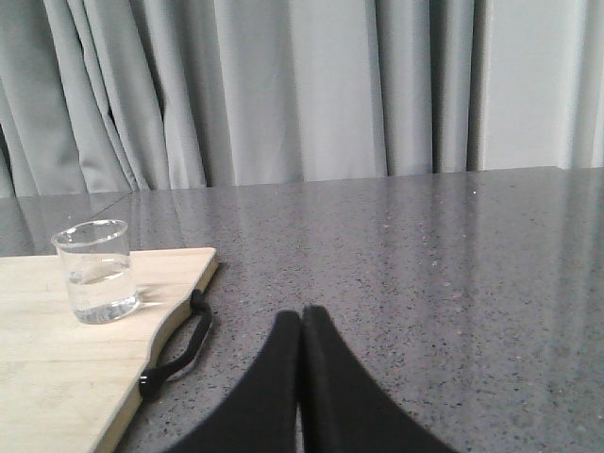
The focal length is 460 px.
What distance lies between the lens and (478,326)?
318mm

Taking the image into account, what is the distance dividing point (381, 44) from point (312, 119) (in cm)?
15.0

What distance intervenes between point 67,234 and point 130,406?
144 millimetres

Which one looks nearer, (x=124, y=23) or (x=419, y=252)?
(x=419, y=252)

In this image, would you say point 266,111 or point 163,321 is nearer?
point 163,321

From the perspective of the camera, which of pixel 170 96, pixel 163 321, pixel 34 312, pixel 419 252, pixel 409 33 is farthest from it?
pixel 170 96

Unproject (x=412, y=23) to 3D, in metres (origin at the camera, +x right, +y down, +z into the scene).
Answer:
(0.153, -0.275, 0.662)

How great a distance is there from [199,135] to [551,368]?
2.020 feet

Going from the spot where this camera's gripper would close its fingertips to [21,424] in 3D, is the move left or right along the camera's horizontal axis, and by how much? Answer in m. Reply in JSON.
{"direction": "left", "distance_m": 0.142}

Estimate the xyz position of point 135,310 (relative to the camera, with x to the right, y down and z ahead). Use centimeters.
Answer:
(-12.4, 6.8, 33.9)

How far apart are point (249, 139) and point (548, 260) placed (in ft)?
1.560

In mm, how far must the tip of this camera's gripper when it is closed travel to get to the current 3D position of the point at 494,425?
166

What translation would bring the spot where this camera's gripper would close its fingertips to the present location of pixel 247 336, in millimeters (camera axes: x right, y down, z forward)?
(-42, 53, 210)

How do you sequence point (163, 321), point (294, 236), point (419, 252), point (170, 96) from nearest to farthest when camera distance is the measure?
point (163, 321) → point (419, 252) → point (294, 236) → point (170, 96)

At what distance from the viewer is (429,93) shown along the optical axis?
70.5cm

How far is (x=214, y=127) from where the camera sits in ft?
2.459

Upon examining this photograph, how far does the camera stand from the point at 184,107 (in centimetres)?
72.6

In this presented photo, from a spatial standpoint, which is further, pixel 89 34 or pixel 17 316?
pixel 89 34

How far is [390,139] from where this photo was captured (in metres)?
0.737

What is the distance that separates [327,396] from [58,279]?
394 mm

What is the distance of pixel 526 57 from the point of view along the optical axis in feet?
2.220

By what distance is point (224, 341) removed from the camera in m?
0.324

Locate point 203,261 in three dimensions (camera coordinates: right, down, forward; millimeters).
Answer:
(-92, 41, 415)

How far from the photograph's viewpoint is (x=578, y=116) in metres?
0.687

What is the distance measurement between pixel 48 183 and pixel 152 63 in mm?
269

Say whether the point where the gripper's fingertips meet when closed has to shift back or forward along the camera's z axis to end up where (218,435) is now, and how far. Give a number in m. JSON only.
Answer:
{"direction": "back", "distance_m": 0.051}

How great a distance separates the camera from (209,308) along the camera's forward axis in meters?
0.348
